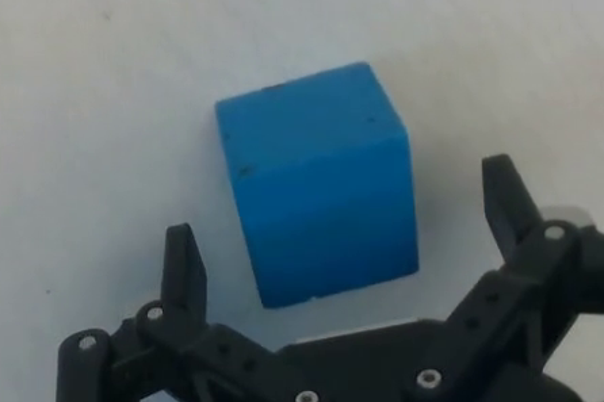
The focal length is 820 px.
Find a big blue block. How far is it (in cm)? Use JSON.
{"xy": [316, 144], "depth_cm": 21.3}
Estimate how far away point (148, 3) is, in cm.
23.3
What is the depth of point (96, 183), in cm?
26.6
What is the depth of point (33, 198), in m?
0.268
